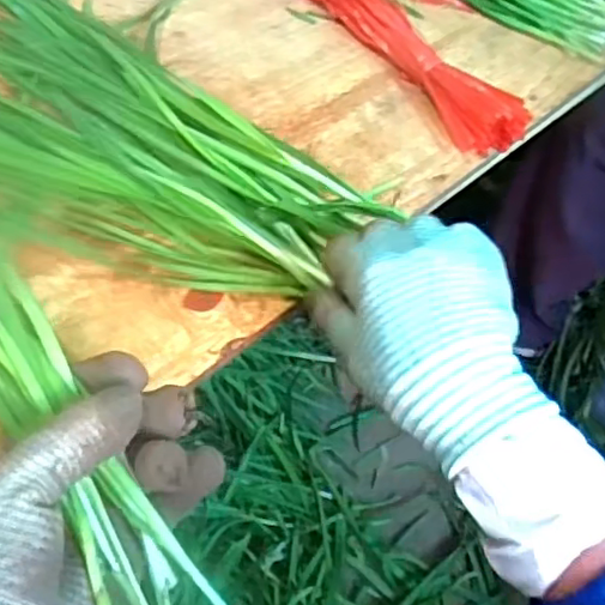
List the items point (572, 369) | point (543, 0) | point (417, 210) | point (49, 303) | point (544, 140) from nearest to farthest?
point (49, 303), point (417, 210), point (543, 0), point (544, 140), point (572, 369)

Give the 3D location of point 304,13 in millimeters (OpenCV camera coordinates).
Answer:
(2, -254, 620)

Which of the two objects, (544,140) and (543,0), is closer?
(543,0)

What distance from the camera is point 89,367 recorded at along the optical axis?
299mm

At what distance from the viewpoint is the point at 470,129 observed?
52.6 centimetres

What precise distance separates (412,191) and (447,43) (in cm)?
21.8

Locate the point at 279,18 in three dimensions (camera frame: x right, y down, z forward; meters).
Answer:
(-0.020, -0.246, 0.608)

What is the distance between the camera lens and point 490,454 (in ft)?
0.992

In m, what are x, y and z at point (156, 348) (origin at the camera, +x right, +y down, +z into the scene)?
(-0.077, 0.024, 0.375)

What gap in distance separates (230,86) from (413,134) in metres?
0.143

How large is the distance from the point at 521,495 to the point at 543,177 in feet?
2.415

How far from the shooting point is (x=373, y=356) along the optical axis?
1.068 ft

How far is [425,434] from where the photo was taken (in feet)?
1.045

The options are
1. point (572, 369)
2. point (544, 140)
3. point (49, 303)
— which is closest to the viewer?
point (49, 303)

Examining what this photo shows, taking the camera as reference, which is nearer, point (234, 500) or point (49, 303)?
point (49, 303)

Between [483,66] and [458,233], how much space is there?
0.330m

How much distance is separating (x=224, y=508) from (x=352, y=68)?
2.045ft

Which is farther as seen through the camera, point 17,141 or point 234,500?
point 234,500

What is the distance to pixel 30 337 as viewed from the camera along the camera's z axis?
0.291 m

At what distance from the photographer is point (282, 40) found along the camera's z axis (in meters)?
0.588

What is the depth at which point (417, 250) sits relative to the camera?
331 mm

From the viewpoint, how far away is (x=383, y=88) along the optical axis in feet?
1.866

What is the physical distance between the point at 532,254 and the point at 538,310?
0.122 m
